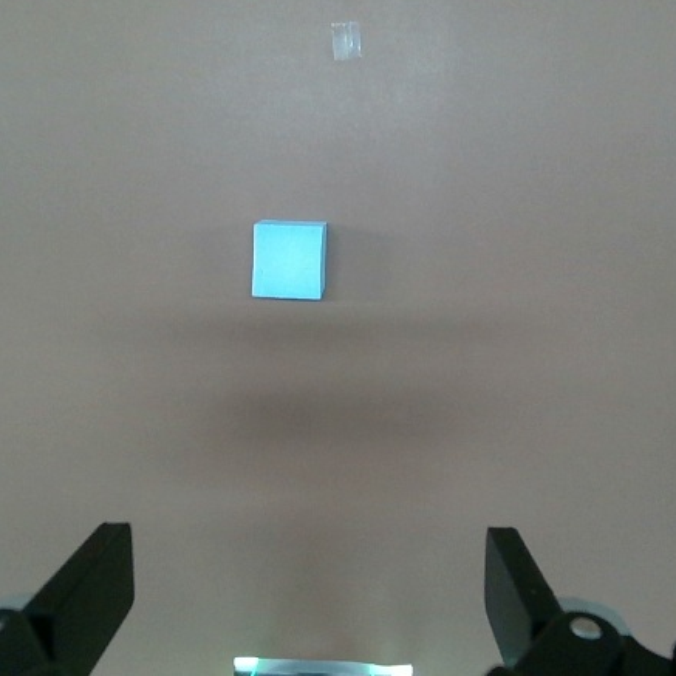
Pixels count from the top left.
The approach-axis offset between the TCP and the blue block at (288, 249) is 34.9 centimetres.
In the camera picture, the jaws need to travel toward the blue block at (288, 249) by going up.
